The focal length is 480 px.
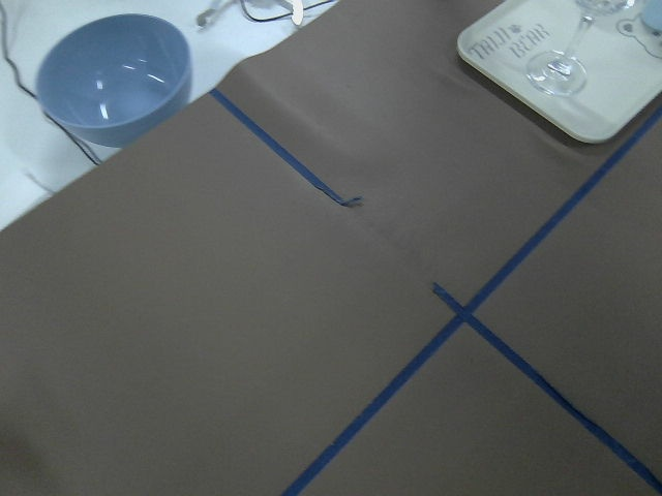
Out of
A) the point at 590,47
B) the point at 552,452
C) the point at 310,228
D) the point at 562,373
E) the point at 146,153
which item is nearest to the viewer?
the point at 552,452

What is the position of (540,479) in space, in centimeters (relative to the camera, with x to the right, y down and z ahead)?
(17.4, 19.2, 40.1)

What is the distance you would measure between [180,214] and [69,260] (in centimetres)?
12.1

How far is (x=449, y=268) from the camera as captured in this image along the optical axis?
0.48m

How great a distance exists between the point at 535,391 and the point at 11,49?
0.83 meters

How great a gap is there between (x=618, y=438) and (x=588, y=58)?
0.44m

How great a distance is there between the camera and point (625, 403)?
424 millimetres

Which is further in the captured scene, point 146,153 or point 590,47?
point 590,47

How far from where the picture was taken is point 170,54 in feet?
2.11

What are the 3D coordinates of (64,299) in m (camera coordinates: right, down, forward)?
(-0.267, 0.048, 0.481)

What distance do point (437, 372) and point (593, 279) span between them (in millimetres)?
184

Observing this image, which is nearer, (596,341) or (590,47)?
(596,341)

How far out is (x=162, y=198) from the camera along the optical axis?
1.724 ft

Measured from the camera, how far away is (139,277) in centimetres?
48.8

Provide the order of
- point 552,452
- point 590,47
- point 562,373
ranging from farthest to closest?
point 590,47 > point 562,373 > point 552,452

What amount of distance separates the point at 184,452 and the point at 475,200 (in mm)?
374

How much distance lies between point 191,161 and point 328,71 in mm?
202

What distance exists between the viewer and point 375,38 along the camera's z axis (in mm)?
617

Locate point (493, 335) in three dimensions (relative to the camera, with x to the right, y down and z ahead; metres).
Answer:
(0.153, 0.080, 0.452)

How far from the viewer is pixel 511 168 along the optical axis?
20.81 inches

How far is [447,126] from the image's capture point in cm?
55.5

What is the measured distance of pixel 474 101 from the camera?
0.57m
